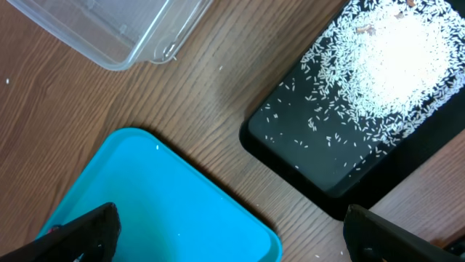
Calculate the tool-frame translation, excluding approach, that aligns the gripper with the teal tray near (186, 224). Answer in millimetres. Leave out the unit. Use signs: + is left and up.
[68, -208]
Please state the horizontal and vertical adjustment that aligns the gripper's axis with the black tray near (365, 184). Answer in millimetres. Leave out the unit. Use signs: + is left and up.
[-178, -123]
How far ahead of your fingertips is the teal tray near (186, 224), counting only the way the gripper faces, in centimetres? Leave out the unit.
19.3
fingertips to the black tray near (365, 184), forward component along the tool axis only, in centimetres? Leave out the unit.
18.2
